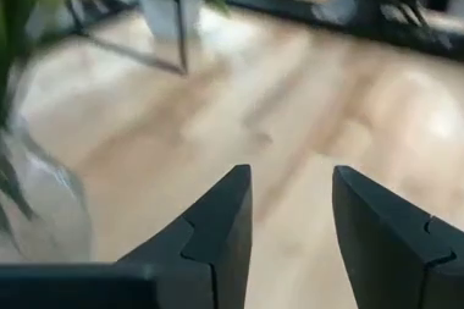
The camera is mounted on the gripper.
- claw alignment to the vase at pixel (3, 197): 5.5 inches left, then 2.0 inches down
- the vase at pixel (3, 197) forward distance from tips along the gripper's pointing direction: 2.9 inches
